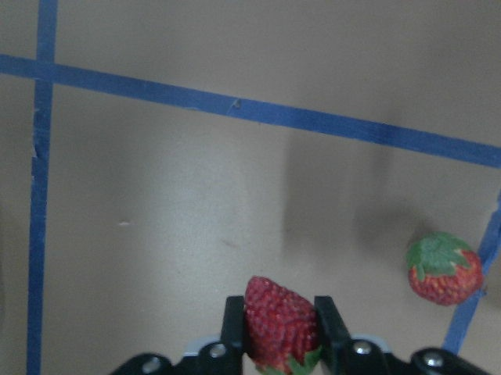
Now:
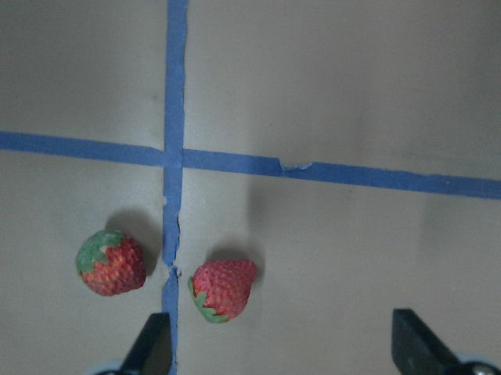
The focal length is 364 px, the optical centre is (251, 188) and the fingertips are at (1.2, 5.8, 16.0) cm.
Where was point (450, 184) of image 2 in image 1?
out of view
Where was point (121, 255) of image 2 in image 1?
[474, 262]
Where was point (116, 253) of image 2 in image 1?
[470, 258]
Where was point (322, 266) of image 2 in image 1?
out of view
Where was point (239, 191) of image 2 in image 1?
out of view
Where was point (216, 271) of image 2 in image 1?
out of view
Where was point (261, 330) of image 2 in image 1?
out of view
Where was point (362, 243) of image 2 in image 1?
out of view
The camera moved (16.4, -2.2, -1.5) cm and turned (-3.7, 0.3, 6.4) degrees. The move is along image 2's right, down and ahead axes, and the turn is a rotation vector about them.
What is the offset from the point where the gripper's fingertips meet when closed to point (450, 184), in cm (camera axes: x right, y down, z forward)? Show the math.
Same point in image 1: out of view, so can't triangulate
Depth by eye: about 17.8 cm
Right of the camera = (x - centre x) * depth / focal length = (450 - 251) * 17.8 / 364 = 9.7 cm
Down from the camera = (y - centre y) * depth / focal length = (184 - 188) * 17.8 / 364 = -0.2 cm
From the fingertips = (right, down, depth) - fingertips = (9.7, -0.2, 17.8) - (1.2, 5.8, 16.0) = (8.5, -6.0, 1.8) cm
Between the fingers? no
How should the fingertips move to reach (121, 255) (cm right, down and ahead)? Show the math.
Same point in image 1: (474, 262)
Lens distortion: small
Without the rotation = (474, 262) rotated by (3.7, -0.3, -6.4) degrees = (475, 213)
Parallax in x = 475 - 121 = 354 px
Pixels from centre = 475 - 251 = 224 px
Depth = (focal length * move right - pixels from centre * move ahead) / parallax = (364 * 16.4 - 224 * (-1.5)) / 354 = (5969.6 - (-336)) / 354 = 6305.6 / 354 = 17.8 cm
Right of the camera = (x - centre x) * depth / focal length = (121 - 251) * 17.8 / 364 = -6.4 cm
Down from the camera = (y - centre y) * depth / focal length = (255 - 188) * 17.8 / 364 = 3.3 cm
From the fingertips = (right, down, depth) - fingertips = (-6.4, 3.3, 17.8) - (1.2, 5.8, 16.0) = (-7.6, -2.5, 1.8) cm
Between the fingers? no
